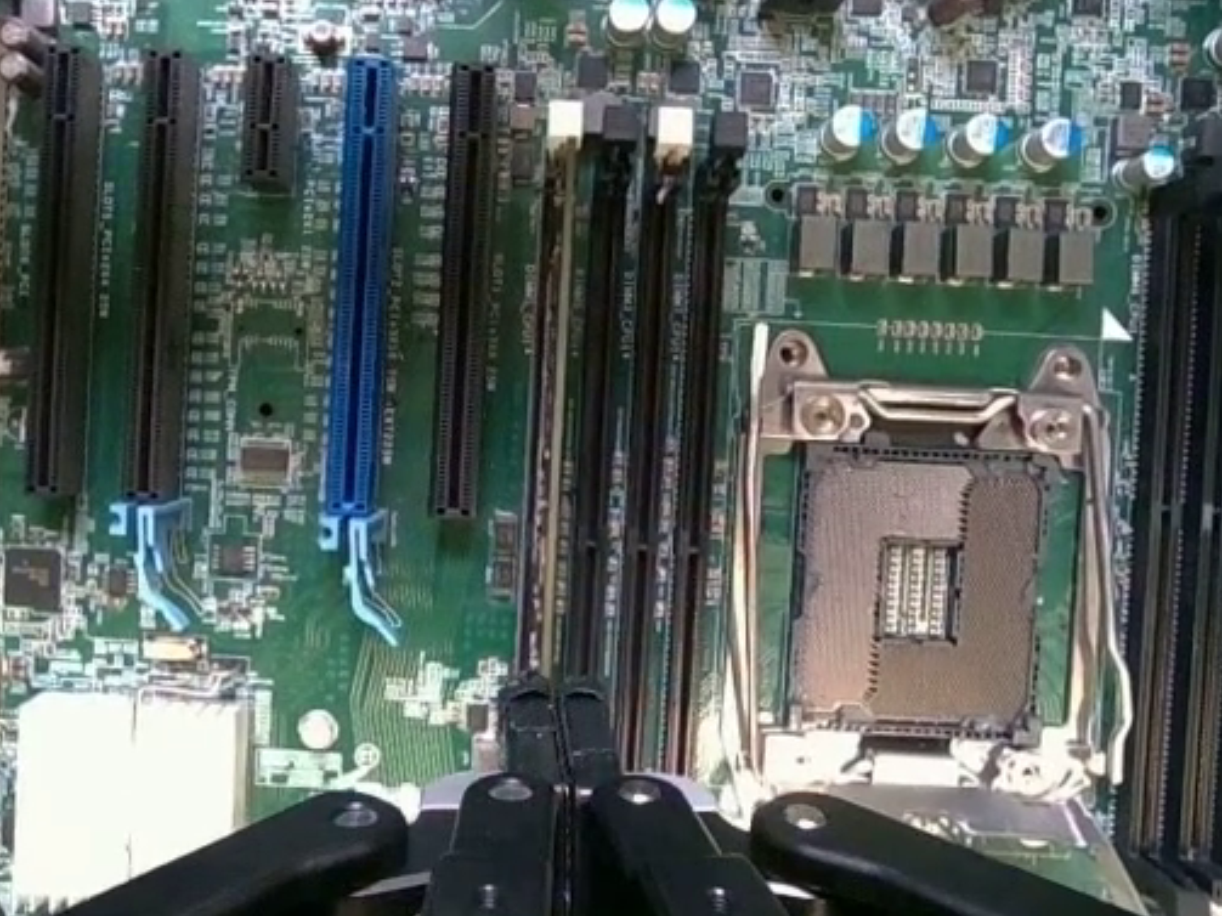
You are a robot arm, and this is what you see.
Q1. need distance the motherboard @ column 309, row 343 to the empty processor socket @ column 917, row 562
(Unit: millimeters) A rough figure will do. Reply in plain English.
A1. I get 132mm.

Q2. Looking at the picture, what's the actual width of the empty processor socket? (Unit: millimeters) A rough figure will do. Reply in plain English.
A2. Around 48mm, I'd say.

